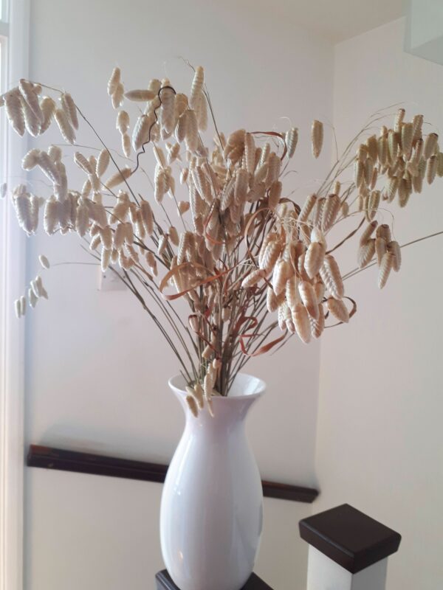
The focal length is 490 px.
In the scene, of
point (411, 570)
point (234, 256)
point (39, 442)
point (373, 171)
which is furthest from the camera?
point (411, 570)

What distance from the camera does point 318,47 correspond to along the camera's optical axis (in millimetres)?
1823

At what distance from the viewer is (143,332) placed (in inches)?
60.0

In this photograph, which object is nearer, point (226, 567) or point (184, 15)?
point (226, 567)

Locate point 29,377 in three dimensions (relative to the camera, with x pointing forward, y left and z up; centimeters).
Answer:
(134, 53, -23)

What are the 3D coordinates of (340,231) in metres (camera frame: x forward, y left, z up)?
(1.86, -0.45, 0.24)

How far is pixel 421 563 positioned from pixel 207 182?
155cm

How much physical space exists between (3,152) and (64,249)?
29cm

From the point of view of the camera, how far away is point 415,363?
160 cm

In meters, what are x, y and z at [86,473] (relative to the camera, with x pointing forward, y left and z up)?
(1.45, 0.40, -0.53)

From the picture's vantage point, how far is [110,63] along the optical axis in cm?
139

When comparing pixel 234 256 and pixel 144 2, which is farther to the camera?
pixel 144 2

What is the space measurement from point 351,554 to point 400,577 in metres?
1.23

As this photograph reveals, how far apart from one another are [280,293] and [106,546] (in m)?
1.32

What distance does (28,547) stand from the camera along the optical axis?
1380 mm

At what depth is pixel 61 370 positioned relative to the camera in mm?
1389

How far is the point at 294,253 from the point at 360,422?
143 centimetres

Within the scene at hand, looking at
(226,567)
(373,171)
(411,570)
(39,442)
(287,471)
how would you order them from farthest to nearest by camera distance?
1. (287,471)
2. (411,570)
3. (39,442)
4. (226,567)
5. (373,171)

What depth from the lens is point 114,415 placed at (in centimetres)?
149

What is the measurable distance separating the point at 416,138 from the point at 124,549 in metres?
1.46

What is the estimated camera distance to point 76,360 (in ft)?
4.64

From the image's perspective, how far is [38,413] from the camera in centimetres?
136
